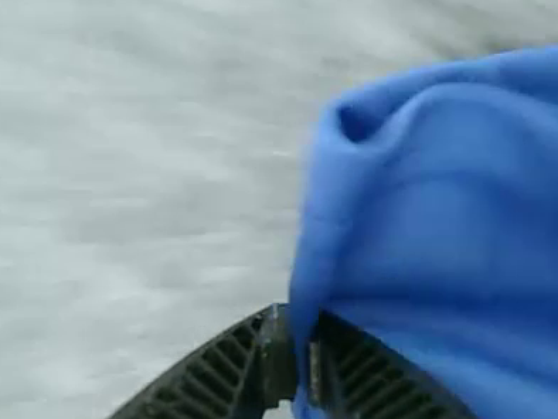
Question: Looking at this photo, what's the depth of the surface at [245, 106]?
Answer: Somewhere near 148 millimeters.

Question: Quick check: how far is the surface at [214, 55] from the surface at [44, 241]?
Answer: I'd say 62 millimeters.

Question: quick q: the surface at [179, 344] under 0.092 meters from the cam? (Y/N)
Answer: N

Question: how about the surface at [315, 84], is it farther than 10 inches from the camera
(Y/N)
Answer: N

